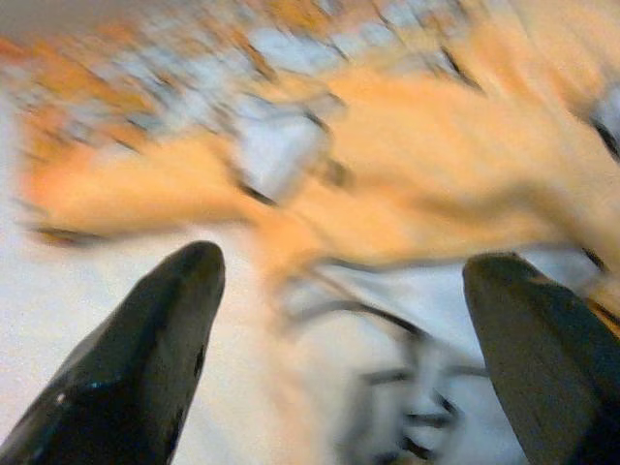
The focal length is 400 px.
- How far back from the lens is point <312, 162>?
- Maybe 11.0 inches.
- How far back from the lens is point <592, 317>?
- Maybe 2.7 inches.
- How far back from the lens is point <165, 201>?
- Maybe 12.0 inches.
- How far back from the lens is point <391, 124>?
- Maybe 11.5 inches.
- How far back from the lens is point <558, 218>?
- Maybe 10.4 inches.
